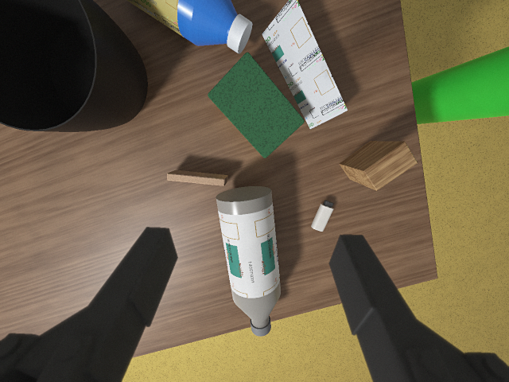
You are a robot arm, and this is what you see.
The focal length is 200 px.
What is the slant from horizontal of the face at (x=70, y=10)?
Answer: 80 deg.
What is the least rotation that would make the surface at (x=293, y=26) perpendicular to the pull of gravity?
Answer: 45 deg.
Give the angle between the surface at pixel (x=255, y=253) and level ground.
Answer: 14 deg.
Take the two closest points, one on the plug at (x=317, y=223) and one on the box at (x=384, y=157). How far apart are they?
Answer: 3.9 centimetres.
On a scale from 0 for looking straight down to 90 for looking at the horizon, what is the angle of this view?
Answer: 15 deg.
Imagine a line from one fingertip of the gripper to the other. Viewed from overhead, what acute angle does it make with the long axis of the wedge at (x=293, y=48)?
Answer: 57 deg.
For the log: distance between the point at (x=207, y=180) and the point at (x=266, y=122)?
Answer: 9.9 centimetres.
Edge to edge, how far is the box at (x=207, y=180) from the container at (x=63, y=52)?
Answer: 7.7 centimetres.
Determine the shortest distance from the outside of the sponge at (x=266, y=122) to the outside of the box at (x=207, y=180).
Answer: 5.3 centimetres.
